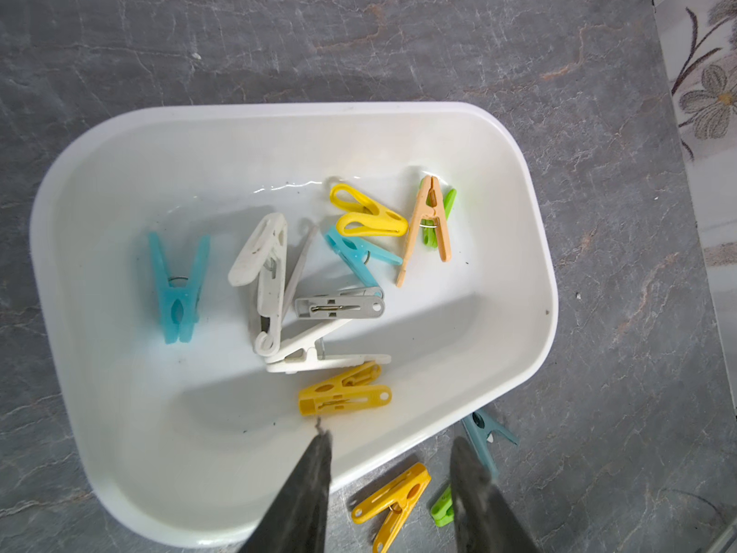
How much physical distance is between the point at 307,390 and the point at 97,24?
0.736ft

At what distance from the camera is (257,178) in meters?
0.18

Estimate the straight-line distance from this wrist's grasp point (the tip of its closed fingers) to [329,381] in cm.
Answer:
10.5

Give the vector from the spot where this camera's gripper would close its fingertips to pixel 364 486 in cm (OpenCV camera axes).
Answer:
(-0.8, 8.1, 11.2)

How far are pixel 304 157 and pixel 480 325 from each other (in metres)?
0.17

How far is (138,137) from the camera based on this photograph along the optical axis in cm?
12.8

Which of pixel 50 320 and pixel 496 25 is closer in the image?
pixel 50 320

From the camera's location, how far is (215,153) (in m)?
0.15

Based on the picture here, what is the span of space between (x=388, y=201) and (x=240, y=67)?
0.12 metres

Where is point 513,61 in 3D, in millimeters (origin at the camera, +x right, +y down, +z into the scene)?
(145, -200, 295)

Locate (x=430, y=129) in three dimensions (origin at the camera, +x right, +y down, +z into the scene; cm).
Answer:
(3.9, -8.5, 18.8)

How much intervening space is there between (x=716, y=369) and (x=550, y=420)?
328 millimetres

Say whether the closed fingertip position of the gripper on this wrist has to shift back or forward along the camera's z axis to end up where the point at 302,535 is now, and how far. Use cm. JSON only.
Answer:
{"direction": "back", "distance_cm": 2.4}

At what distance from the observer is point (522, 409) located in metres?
0.26

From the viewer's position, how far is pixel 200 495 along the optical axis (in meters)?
0.14

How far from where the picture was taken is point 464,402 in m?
0.17

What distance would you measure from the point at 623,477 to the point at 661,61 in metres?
0.51

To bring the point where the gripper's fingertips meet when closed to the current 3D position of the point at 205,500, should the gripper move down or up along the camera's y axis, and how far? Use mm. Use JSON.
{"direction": "down", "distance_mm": 38}

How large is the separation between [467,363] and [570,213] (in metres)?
0.20

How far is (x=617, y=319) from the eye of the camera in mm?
320

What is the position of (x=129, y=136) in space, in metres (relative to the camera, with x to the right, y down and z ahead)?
(-0.091, -0.051, 0.124)

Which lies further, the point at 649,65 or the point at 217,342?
the point at 649,65

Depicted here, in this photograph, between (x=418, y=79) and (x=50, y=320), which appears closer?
(x=50, y=320)

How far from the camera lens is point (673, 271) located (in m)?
0.37

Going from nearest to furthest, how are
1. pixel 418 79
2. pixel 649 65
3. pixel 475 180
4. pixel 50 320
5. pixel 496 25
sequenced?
pixel 50 320 < pixel 475 180 < pixel 418 79 < pixel 496 25 < pixel 649 65

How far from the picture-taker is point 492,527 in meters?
0.06

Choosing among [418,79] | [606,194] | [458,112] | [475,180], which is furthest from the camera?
[606,194]
